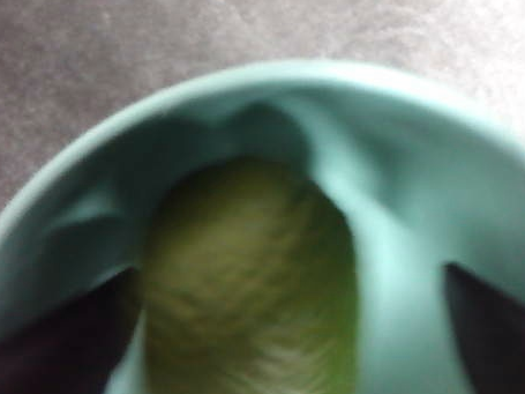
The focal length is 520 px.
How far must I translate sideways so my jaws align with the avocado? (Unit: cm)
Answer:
left 0.9 cm
